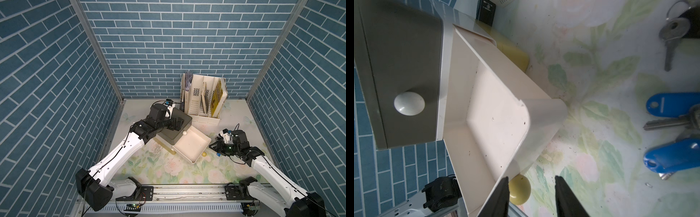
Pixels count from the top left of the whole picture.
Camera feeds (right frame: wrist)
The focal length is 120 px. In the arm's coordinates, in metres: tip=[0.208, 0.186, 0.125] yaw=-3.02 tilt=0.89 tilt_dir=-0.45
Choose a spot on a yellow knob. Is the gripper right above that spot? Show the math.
Yellow knob: at (519, 189)
Going straight down, the gripper lands at: (587, 148)
Gap right in the picture: about -0.034 m
Gap up in the picture: about -0.028 m
Picture right, in the arm's axes = (cos(yaw), sin(yaw)) = (cos(-3.02), sin(-3.02)) = (-0.993, -0.121)
Picture up, in the arm's axes = (-sin(yaw), cos(yaw)) = (0.121, -0.993)
Move = gap right * picture right + gap up * picture up = -0.034 * (-0.993, -0.121) + (-0.028) * (0.121, -0.993) = (0.030, 0.032) m
Goal = tip + move = (0.208, 0.186) + (0.030, 0.032) = (0.238, 0.218) m
Length of the move = sqrt(0.030^2 + 0.032^2) = 0.044 m
Lined up (within 0.02 m)? 0.044 >= 0.02, so no
